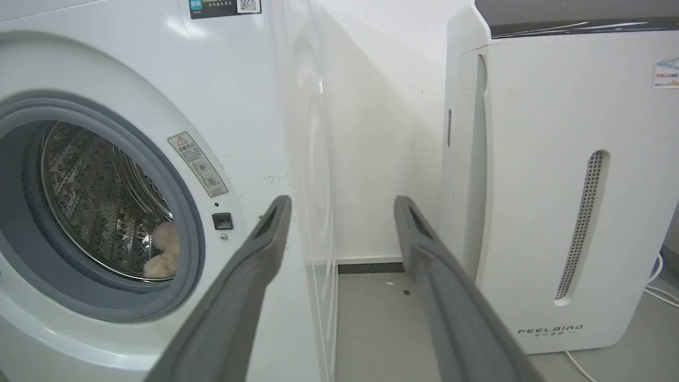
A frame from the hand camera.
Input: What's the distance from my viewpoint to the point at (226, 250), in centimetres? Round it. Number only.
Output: 34
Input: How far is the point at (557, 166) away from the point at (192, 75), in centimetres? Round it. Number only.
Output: 54
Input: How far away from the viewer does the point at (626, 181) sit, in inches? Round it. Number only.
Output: 17
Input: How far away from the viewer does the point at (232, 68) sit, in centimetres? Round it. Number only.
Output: 25
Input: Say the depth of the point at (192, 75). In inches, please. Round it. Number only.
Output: 10
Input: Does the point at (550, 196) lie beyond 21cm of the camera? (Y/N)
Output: Y
